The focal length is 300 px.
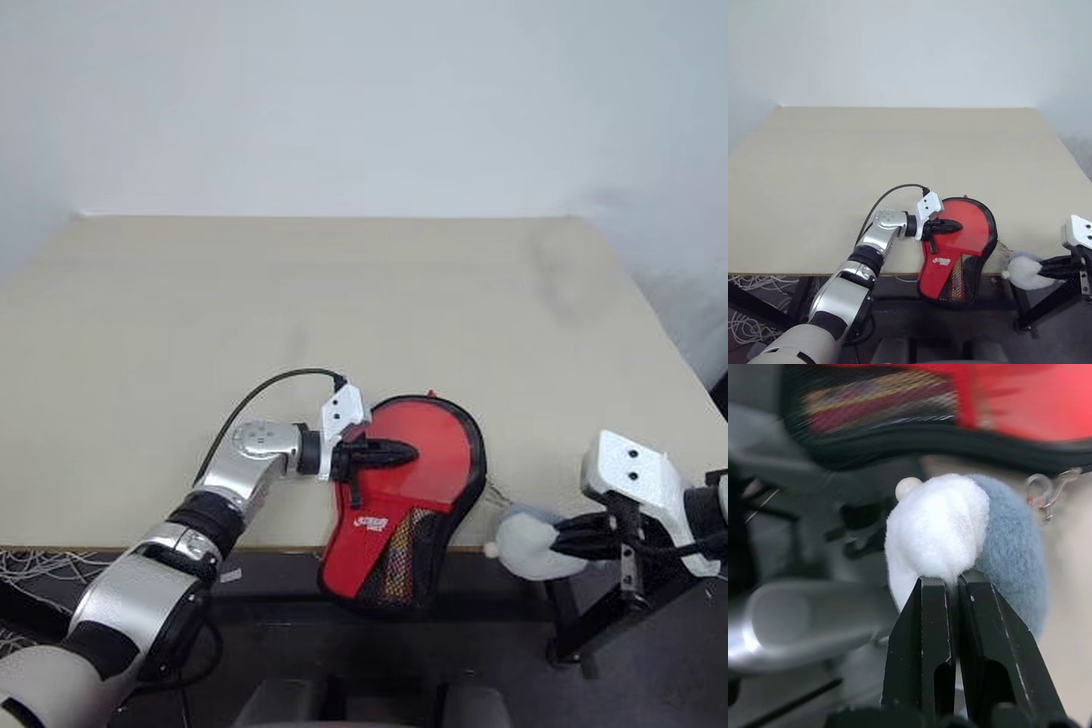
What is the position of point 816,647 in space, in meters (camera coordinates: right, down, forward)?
(-0.098, 0.107, 0.313)

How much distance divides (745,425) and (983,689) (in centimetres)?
39.5

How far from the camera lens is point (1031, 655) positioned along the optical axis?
6.4 cm

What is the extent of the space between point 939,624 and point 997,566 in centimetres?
3.9

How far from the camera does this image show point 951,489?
10.1cm

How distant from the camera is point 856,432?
18.7cm

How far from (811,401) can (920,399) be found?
72mm

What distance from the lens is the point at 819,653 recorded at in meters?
0.32

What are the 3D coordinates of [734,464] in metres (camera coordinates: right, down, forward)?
(-0.203, -0.094, 0.343)

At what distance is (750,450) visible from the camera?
13.82 inches

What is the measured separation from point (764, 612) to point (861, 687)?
2.118 ft

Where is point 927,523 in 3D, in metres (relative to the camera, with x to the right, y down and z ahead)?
(0.005, -0.007, 0.094)

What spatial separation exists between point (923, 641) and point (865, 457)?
15.4 cm

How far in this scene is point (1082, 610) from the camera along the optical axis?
0.581 ft

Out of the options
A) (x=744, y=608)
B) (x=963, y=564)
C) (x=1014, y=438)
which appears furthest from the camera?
(x=744, y=608)

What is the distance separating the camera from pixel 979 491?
0.337 ft

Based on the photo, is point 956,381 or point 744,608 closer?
point 956,381

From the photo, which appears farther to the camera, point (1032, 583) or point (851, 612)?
point (851, 612)

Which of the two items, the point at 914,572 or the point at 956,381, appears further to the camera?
the point at 956,381

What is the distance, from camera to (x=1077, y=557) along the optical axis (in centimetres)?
18.4

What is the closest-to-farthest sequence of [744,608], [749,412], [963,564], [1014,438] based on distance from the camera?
[963,564]
[1014,438]
[744,608]
[749,412]

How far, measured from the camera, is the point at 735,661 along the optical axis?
269mm

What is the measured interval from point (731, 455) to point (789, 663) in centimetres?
23.6
